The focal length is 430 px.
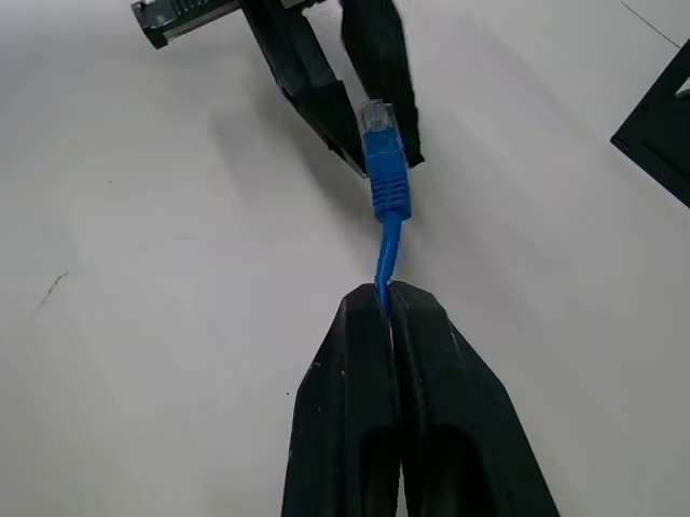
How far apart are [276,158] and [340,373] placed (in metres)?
0.150

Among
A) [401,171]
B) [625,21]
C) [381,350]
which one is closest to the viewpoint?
[381,350]

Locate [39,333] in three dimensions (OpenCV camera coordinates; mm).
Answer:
(-113, 28, 157)

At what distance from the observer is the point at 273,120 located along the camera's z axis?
0.208 m

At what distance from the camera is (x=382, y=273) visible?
0.315 ft

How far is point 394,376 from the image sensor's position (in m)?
0.070

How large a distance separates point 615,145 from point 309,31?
6.56 inches

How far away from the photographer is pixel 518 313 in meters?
0.169

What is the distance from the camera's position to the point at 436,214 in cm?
19.0

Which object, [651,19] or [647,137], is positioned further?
[651,19]

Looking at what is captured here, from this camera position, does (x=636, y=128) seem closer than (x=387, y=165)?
No

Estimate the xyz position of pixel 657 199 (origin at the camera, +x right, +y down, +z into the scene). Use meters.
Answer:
(0.153, -0.028, 0.203)

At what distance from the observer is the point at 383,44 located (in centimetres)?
13.2

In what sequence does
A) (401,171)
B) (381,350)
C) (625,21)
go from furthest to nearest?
(625,21)
(401,171)
(381,350)

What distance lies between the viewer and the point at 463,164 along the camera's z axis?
20.6 centimetres

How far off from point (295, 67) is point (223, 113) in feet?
0.261

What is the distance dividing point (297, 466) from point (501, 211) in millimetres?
165

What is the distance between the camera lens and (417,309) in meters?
0.078

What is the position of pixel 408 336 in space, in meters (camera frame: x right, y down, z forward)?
(0.012, 0.013, 0.072)

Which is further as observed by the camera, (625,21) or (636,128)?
(625,21)

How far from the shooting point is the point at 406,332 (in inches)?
2.89

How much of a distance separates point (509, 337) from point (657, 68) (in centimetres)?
20.5

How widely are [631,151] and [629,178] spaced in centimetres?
1.3
